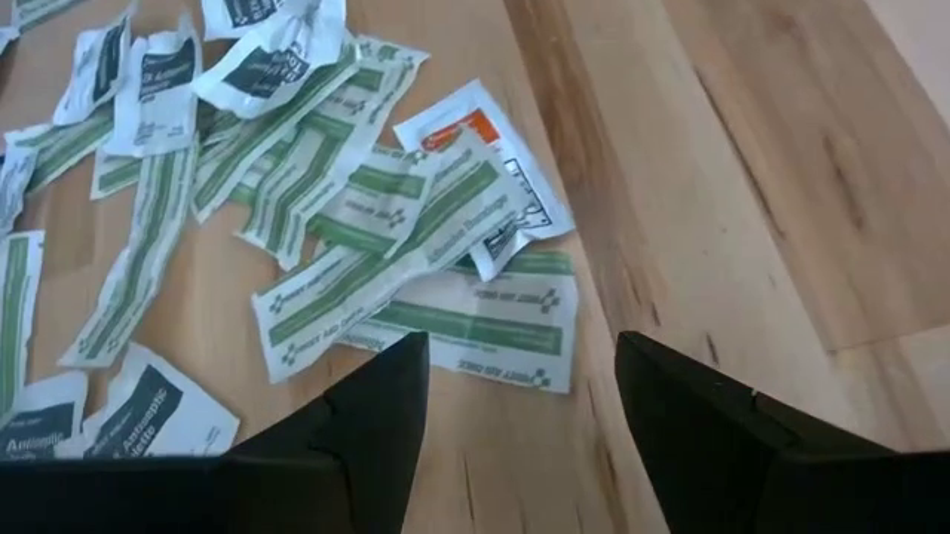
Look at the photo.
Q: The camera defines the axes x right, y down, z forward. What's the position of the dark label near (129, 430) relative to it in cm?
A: (-11.6, 5.4, 15.5)
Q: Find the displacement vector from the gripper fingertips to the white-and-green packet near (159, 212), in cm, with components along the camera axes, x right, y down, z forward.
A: (-13.2, -3.9, 7.0)
